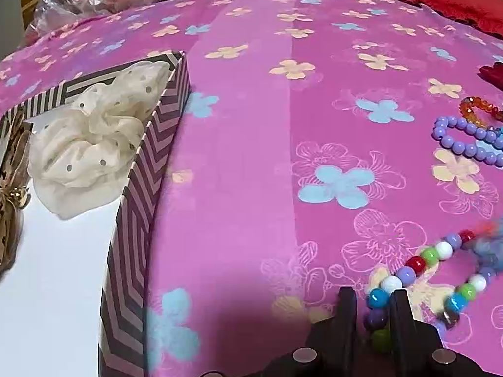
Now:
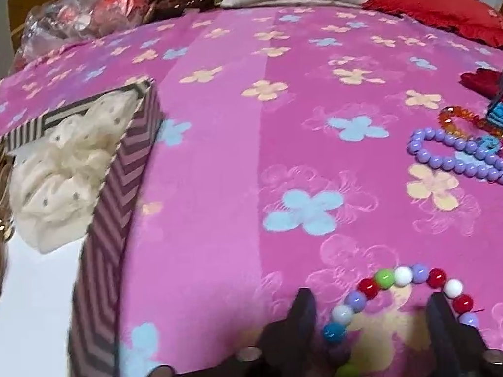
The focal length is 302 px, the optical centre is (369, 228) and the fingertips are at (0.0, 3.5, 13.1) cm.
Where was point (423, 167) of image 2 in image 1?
[447, 152]
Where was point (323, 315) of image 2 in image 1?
[358, 283]
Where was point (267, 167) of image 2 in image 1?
[299, 143]
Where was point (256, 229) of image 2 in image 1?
[291, 200]
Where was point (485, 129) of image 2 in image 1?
[502, 121]
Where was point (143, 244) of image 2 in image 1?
[174, 211]
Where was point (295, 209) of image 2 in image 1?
[328, 183]
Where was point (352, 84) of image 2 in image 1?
[377, 69]
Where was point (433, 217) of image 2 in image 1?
[457, 199]
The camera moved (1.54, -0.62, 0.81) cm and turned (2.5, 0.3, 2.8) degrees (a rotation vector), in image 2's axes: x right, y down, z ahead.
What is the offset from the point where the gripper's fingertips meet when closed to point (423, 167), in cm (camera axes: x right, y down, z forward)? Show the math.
In image 1: (447, 152)
Lens distortion: too large to triangulate
Estimated depth ≈ 20.3 cm
Right of the camera = (x - centre x) × depth / focal length = (423 - 369) × 20.3 / 302 = 3.6 cm
Down from the camera = (y - centre y) × depth / focal length = (167 - 228) × 20.3 / 302 = -4.1 cm
Offset = (right, down, depth) - fingertips = (3.6, -4.1, 20.3) - (0.0, 3.5, 13.1) = (3.6, -7.6, 7.2) cm
Is that point where the fingertips would close? no
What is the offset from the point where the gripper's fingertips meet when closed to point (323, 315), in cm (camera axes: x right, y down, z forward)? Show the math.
In image 1: (358, 283)
Lens distortion: small
With the camera's turn undone = (358, 283) rotated by (-2.5, -0.3, -2.8) degrees = (359, 297)
Disparity in x = 359 - 323 = 36 px
Pixels from centre = 359 - 369 = -10 px
Depth = (focal length × move right - pixels from centre × move ahead) / disparity = (302 × 1.54 - (-10) × 0.81) / 36 = (465.08 - (-8.1)) / 36 = 473.18 / 36 = 13.1 cm
Right of the camera ≈ -2.1 cm
Down from the camera ≈ 3.9 cm
Offset = (right, down, depth) - fingertips = (-2.1, 3.9, 13.1) - (0.0, 3.5, 13.1) = (-2.1, 0.4, 0.0) cm
Is that point where the fingertips would close? maybe
